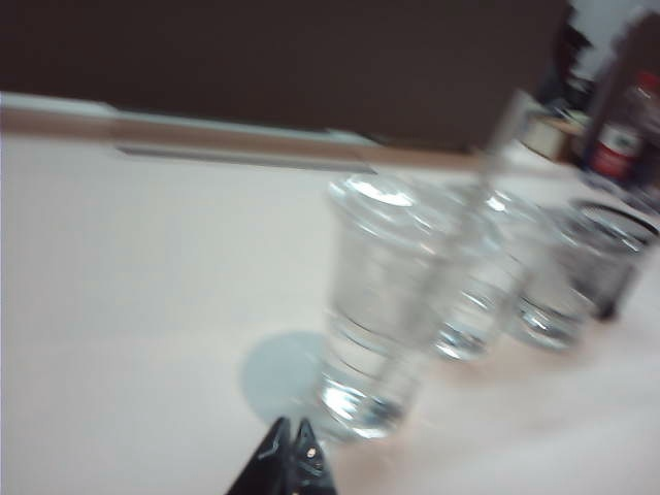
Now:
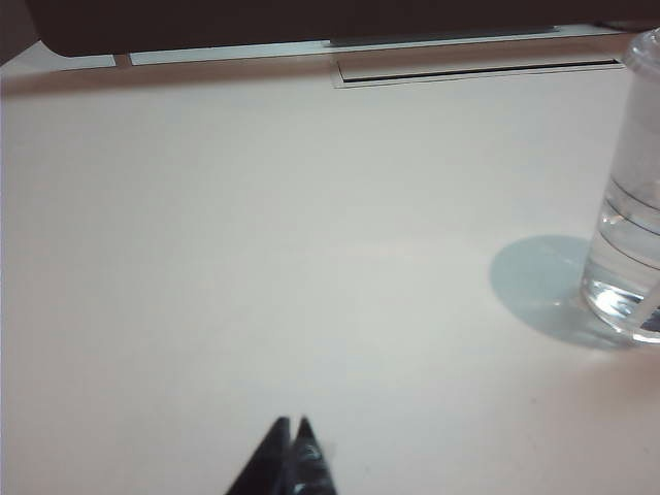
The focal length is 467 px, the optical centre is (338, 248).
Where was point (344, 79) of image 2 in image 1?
[123, 150]
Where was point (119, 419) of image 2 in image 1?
out of view
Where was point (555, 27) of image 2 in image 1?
[327, 129]
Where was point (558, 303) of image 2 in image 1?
[298, 401]
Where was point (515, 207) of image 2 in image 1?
[273, 302]
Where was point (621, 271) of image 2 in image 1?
[344, 373]
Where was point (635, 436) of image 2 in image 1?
out of view
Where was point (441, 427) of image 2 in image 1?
out of view
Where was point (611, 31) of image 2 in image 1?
[374, 143]
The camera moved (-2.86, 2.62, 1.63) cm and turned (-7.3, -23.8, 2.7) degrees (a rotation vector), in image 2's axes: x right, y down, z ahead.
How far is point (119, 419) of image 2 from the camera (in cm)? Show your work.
In image 1: out of view, so can't triangulate
Depth ≈ 23.7 cm
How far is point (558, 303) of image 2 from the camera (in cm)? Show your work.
In image 1: (298, 401)
Lens distortion: small
Without the rotation = (298, 401) rotated by (7.3, 23.8, -2.7) degrees = (502, 340)
Parallax in x = 502 − 558 = -56 px
Pixels from centre = 502 − 338 = 164 px
Depth = (focal length × move right − pixels from centre × move ahead) ÷ parallax = (467 × (-2.86) − 164 × 1.63) ÷ (-56) = (-1335.62 − 267.32) ÷ (-56) = -1602.94 ÷ (-56) = 28.6 cm
